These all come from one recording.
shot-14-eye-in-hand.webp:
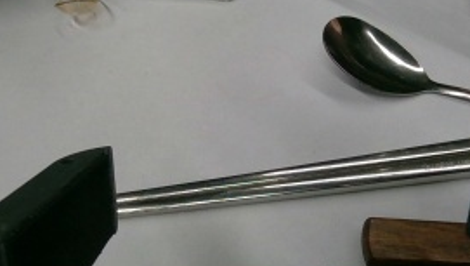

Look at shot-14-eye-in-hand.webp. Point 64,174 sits 7.7 cm from the camera.
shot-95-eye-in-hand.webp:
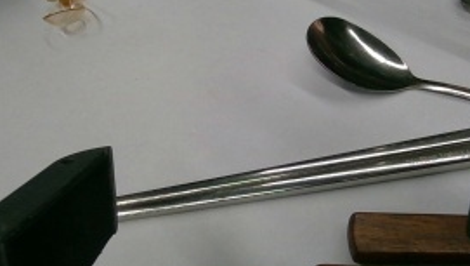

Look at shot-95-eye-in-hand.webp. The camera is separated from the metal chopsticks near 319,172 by 14.2 cm.
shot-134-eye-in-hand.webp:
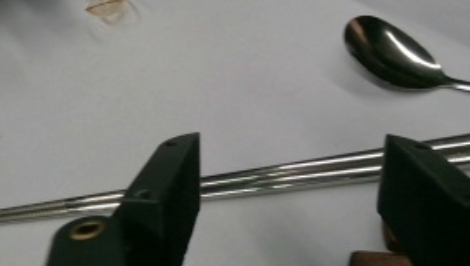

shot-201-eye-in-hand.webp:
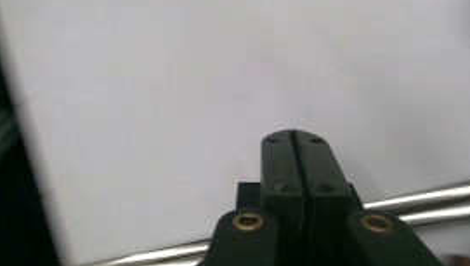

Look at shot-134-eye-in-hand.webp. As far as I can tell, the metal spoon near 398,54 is 16.8 cm from the camera.
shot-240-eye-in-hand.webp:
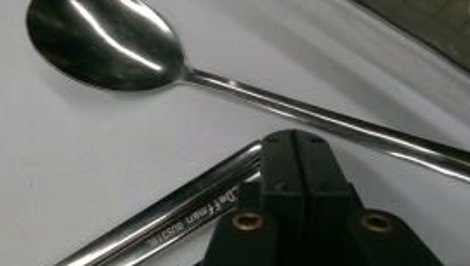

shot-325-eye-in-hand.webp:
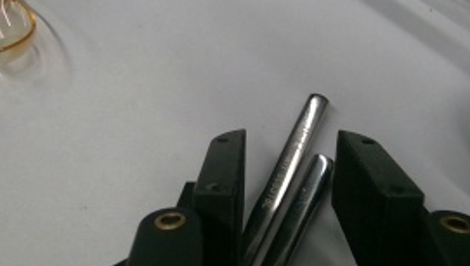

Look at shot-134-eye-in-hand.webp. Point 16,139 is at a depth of 21.6 cm.
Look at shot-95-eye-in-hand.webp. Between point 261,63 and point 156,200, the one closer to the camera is point 156,200.
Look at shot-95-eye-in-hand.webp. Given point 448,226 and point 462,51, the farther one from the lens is point 462,51.
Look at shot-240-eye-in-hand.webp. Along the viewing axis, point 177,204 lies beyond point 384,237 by 3.2 cm.
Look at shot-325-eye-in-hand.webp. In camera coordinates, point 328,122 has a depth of 11.9 cm.
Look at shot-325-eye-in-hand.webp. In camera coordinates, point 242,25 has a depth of 13.9 cm.
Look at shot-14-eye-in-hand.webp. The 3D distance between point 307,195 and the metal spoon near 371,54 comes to 6.8 cm.
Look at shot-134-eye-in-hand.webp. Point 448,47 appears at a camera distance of 17.9 cm.
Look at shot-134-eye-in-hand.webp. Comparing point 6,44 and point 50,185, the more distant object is point 6,44.
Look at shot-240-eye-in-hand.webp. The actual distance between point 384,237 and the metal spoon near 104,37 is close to 10.0 cm.
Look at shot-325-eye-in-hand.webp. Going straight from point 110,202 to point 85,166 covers 1.5 cm.
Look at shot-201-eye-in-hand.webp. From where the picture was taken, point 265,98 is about 15.5 cm away.
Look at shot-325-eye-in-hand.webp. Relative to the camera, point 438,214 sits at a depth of 6.5 cm.
